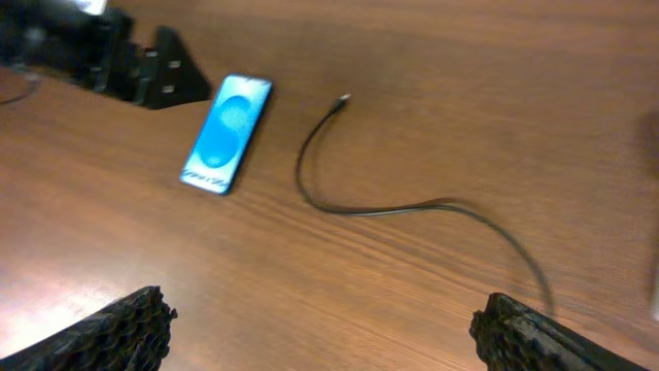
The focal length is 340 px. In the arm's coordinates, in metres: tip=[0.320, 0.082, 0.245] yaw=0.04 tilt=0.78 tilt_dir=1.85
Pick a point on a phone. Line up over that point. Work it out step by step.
Phone: at (211, 166)
Spot straight below the gripper: (387, 300)
Error right in the image ≈ -0.208 m
Error up in the image ≈ 0.156 m
Image right, in the arm's axes = (cos(yaw), sin(yaw)) = (cos(0.04), sin(0.04)) = (0.999, 0.040)
Image up, in the arm's axes = (-sin(yaw), cos(yaw)) = (-0.040, 0.999)
Move = error right × image right + error up × image up = -0.208 × (0.999, 0.040) + 0.156 × (-0.040, 0.999) = (-0.214, 0.148) m
New position = tip + move = (0.320, 0.082) + (-0.214, 0.148) = (0.106, 0.230) m
Distance to move = √((-0.214)² + 0.148²) = 0.260 m
Lined up before the move (within 0.02 m)? 0.260 ≥ 0.02, so no
